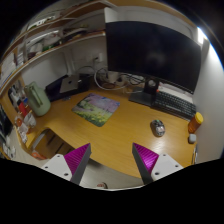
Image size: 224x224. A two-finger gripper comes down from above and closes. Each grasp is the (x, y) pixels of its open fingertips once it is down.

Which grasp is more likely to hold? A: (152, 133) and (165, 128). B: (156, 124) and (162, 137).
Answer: A

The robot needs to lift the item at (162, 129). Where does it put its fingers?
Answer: [[152, 132], [165, 129]]

